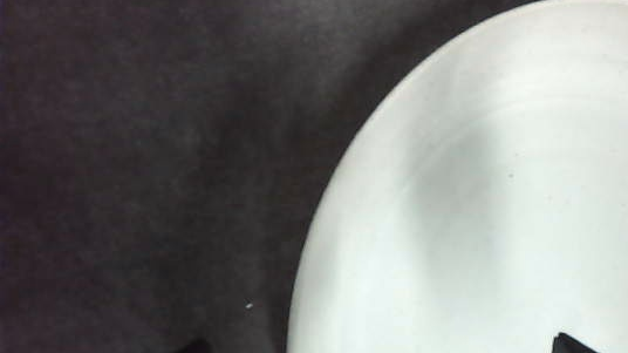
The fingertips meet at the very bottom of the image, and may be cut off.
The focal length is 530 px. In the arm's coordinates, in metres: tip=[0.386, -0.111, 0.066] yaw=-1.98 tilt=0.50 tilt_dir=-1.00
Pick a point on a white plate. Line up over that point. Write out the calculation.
White plate: at (545, 184)
Where the gripper would land: (354, 331)
Offset right in the image ≈ 0.069 m
Offset up in the image ≈ 0.045 m
Image right, in the arm's axes = (cos(yaw), sin(yaw)) = (cos(-1.98), sin(-1.98)) = (-0.398, -0.917)
Image up, in the arm's axes = (-sin(yaw), cos(yaw)) = (0.917, -0.398)
Move = offset right × image right + offset up × image up = 0.069 × (-0.398, -0.917) + 0.045 × (0.917, -0.398) = (0.014, -0.081) m
Target = tip + move = (0.386, -0.111) + (0.014, -0.081) = (0.400, -0.192) m
Length of the move = √(0.014² + (-0.081)²) = 0.082 m
Lined up already (within 0.02 m)? 0.082 ≥ 0.02, so no
